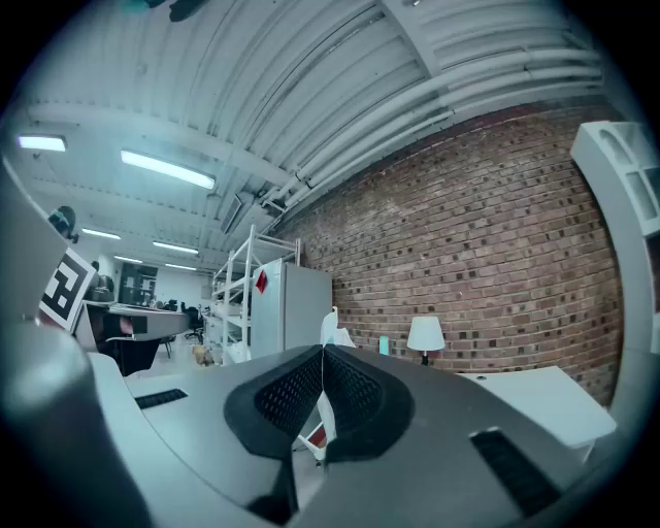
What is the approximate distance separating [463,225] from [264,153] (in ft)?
6.70

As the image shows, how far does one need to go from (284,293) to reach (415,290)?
2.871 feet

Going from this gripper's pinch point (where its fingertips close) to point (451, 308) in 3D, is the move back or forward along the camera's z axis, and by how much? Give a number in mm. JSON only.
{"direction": "forward", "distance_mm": 668}

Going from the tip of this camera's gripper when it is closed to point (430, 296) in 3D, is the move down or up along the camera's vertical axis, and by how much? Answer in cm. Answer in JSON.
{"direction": "down", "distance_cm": 13.7}

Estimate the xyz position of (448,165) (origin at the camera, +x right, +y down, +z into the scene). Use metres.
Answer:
(0.896, -0.753, 0.867)

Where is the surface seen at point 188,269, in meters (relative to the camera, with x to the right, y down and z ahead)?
(-4.970, 0.111, 4.473)

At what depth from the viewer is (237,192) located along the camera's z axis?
6.744ft

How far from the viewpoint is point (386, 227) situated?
1.18m

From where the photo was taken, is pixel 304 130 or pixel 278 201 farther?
pixel 278 201

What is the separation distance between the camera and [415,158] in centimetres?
106.4

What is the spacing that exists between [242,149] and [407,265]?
201.8 cm

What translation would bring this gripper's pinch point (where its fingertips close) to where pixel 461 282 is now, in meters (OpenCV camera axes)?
(0.805, 0.039, 0.652)

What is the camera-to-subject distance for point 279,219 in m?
2.23

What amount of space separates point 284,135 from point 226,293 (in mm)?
2027

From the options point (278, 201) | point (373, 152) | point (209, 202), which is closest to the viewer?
point (373, 152)

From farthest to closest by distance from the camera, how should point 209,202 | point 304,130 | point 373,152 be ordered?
point 209,202, point 304,130, point 373,152

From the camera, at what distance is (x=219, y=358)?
73.14 inches

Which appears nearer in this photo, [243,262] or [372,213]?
[372,213]

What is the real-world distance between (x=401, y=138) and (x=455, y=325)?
4.807 feet

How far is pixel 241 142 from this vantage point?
51.23 inches

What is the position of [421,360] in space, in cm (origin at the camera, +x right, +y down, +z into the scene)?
(60.1, 60.3, 82.3)

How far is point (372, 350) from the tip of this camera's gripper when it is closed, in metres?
1.18

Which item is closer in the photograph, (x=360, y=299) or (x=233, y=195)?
(x=360, y=299)

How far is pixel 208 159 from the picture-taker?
1.43 m

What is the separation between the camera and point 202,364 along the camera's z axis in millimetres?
2027

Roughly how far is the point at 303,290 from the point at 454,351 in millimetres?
1073

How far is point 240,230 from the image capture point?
8.370 feet
